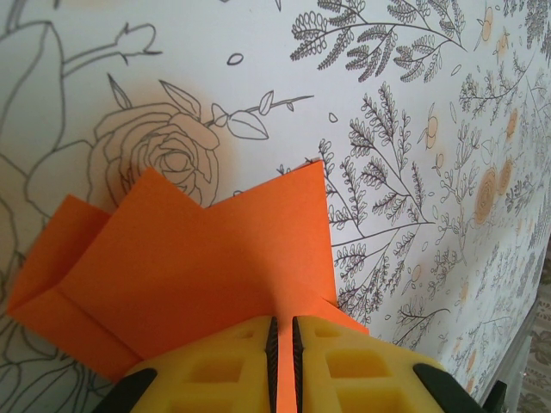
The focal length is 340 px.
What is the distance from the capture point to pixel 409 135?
13.0 cm

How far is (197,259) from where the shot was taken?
0.238 feet

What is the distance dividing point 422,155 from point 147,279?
12.0cm

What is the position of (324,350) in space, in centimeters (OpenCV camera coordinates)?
(1.0, 3.0, 7.0)

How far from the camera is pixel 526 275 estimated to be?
0.409 meters

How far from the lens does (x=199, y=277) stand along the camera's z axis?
0.243 ft

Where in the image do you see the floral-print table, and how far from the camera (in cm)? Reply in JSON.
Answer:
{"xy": [414, 129], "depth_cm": 13.2}

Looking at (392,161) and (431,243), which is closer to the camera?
(392,161)

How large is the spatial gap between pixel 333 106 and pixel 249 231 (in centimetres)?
4.4

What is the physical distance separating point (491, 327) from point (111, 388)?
14.26 inches

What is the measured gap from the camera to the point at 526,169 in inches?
11.32

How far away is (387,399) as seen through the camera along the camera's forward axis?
0.192ft

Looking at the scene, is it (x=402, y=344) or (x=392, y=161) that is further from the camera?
(x=402, y=344)

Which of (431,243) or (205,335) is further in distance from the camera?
(431,243)

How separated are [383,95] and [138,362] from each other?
4.11 inches

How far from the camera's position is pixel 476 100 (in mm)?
173

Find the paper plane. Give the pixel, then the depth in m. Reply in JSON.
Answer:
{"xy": [215, 267], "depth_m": 0.076}

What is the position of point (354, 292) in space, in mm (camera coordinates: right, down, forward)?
(28, 32, 125)

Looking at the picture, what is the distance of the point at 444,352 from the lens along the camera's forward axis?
228 millimetres
